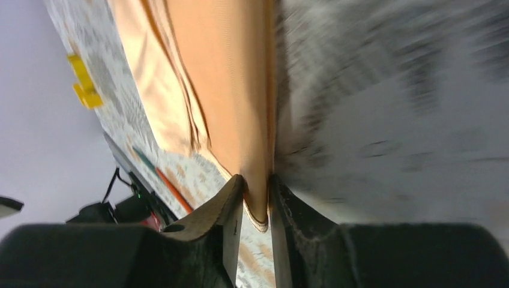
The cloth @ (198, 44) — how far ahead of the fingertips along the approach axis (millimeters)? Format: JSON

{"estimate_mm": 55}

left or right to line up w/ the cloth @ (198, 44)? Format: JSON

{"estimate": "left"}

